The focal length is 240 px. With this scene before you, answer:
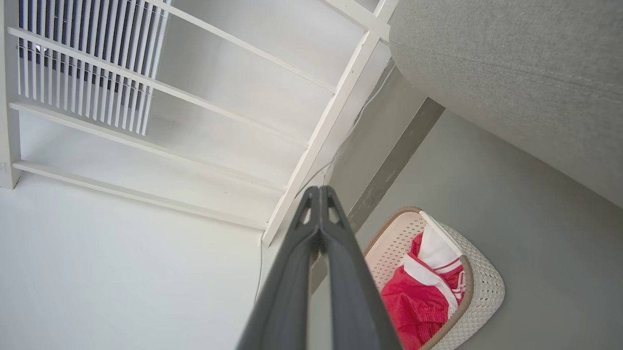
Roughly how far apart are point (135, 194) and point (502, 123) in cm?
98.3

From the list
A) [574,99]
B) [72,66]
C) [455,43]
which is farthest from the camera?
[72,66]

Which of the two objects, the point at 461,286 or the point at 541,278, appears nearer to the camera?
the point at 541,278

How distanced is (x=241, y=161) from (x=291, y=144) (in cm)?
22.7

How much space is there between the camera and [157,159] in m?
0.860

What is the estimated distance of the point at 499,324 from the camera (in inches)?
15.08

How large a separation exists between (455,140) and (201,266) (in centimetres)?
90.2

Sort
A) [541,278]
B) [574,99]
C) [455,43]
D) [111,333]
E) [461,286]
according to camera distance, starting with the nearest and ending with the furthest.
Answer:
[574,99] → [455,43] → [541,278] → [461,286] → [111,333]

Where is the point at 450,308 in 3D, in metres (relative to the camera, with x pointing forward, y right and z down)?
(0.415, 0.244, 0.244)

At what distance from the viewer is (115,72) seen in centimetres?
59.7

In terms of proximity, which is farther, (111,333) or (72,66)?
(111,333)

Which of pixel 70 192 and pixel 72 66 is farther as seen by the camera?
pixel 70 192

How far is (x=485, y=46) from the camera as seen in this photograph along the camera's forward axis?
21.0cm

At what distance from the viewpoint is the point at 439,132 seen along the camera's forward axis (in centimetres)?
63.9

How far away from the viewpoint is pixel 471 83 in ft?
0.798

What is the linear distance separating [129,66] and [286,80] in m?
0.497

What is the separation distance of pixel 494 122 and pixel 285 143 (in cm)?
82.7

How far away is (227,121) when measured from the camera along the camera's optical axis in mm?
929

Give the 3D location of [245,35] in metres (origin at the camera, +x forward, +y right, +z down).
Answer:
(0.816, -0.235, -0.475)

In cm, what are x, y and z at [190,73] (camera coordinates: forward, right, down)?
(84.6, -44.5, -35.6)

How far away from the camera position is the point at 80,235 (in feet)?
2.367

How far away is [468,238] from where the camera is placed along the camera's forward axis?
0.478 m

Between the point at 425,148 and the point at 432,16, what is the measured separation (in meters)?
0.437
